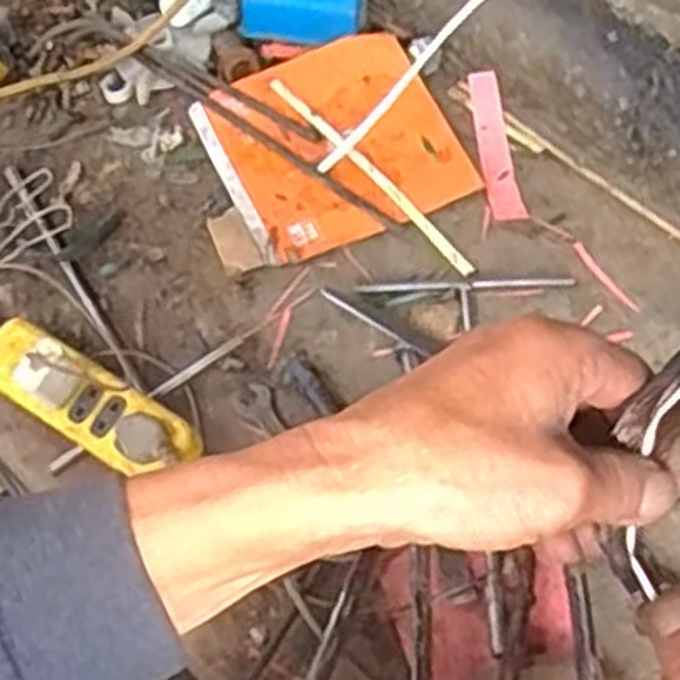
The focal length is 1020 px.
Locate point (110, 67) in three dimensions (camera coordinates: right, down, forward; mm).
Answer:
(-223, -265, 977)

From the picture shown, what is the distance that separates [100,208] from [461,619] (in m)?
0.480

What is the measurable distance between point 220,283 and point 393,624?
31.6cm

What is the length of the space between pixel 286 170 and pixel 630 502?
613 millimetres

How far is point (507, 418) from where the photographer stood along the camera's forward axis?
1.064ft

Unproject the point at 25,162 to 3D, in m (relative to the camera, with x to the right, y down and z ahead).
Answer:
(-0.295, -0.168, 0.948)

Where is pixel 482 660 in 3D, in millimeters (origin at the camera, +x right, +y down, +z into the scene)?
(95, 214, 692)

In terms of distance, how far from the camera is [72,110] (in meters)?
0.975

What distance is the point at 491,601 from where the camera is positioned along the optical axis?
70.1 cm

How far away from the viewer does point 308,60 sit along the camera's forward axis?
960 mm

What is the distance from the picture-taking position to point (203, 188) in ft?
3.004

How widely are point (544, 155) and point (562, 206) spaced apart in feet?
0.192

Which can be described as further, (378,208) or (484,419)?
(378,208)

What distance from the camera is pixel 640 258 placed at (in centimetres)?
85.3

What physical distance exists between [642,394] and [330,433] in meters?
0.120

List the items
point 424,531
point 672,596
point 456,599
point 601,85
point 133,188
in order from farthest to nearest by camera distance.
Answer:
point 133,188 → point 601,85 → point 456,599 → point 672,596 → point 424,531

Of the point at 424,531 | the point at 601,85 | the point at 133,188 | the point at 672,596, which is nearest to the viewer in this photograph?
the point at 424,531

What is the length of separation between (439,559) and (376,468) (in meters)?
0.428

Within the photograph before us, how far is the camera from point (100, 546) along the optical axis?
317 mm

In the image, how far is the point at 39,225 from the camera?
89.2 cm

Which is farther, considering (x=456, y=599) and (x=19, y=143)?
(x=19, y=143)

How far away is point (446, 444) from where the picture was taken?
0.316m

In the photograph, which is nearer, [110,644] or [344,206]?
[110,644]
